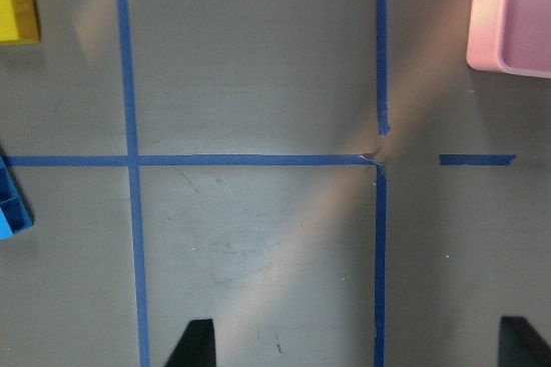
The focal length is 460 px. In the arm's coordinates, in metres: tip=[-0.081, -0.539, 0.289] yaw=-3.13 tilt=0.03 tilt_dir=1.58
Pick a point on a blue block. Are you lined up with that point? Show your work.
Blue block: pixel (14, 217)
Where the gripper would land: (336, 175)
Gap right in the image ≈ -0.310 m
Gap up in the image ≈ -0.034 m
Image right, in the arm's axes = (cos(yaw), sin(yaw)) = (cos(-3.13), sin(-3.13)) = (-1.000, -0.012)
Image up, in the arm's axes = (-sin(yaw), cos(yaw)) = (0.012, -1.000)
Move = gap right * image right + gap up * image up = -0.310 * (-1.000, -0.012) + (-0.034) * (0.012, -1.000) = (0.310, 0.038) m
New position = tip + move = (-0.081, -0.539) + (0.310, 0.038) = (0.229, -0.501) m
Distance to move = sqrt(0.310^2 + 0.038^2) = 0.312 m
Lined up (within 0.02 m)? 0.312 >= 0.02, so no
